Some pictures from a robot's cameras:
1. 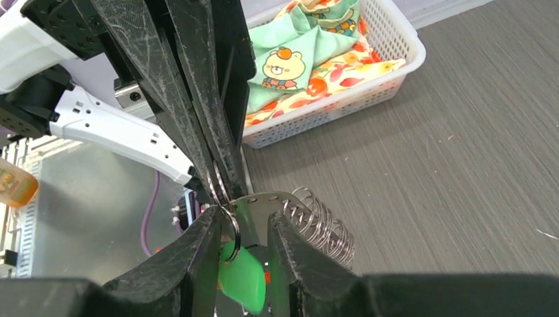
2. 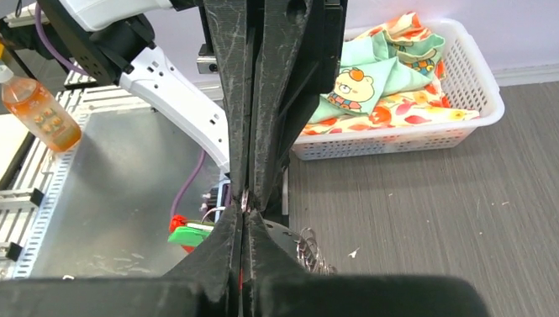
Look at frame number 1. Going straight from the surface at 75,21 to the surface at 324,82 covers 43.6 centimeters.
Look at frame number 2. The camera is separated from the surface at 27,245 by 64.0 centimeters.
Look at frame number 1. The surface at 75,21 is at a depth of 25.0 centimeters.
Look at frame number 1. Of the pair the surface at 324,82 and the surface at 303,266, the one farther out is the surface at 324,82.
